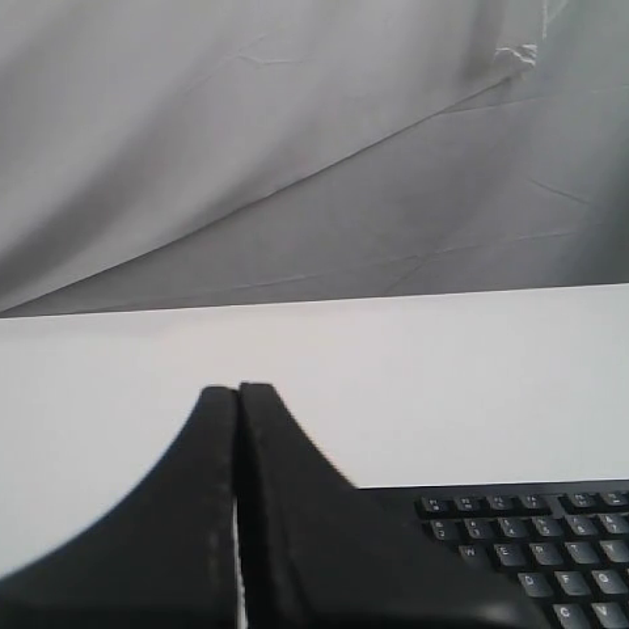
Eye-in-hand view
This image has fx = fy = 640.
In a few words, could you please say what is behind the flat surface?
A wrinkled grey sheet

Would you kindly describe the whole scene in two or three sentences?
A black keyboard with light lettering sits on a plain white surface at the lower right, partly cut off by the edge of the photo. The dark gripper fingers cover part of the view at the bottom. Behind the surface is a wrinkled grey sheet of material.

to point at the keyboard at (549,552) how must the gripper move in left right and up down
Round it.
Before approaching the keyboard at (549,552), the arm must first move 11cm to the right and 10cm down.

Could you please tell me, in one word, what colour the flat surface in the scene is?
White

